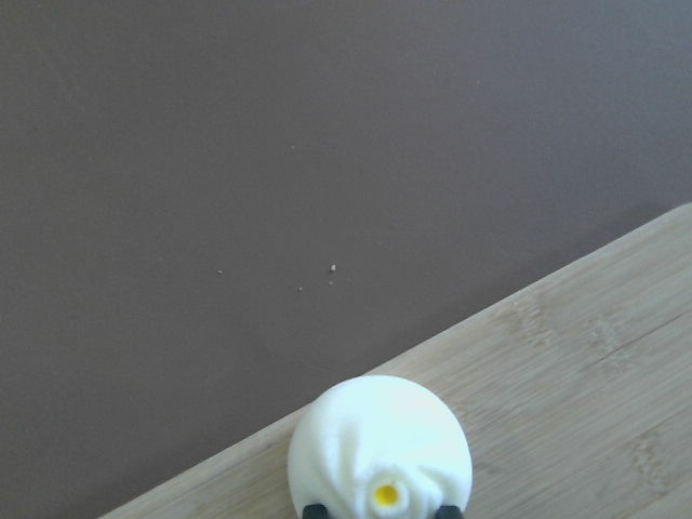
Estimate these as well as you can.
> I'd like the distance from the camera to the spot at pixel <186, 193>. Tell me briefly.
Measured from the camera, the spot at pixel <186, 193> is 0.204 metres away.
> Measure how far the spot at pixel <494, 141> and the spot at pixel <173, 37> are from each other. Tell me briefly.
Straight-line distance, the spot at pixel <494, 141> to the spot at pixel <173, 37>: 0.142 metres.
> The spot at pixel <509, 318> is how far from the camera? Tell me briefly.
Seen from the camera, the spot at pixel <509, 318> lies at a depth of 0.190 metres.
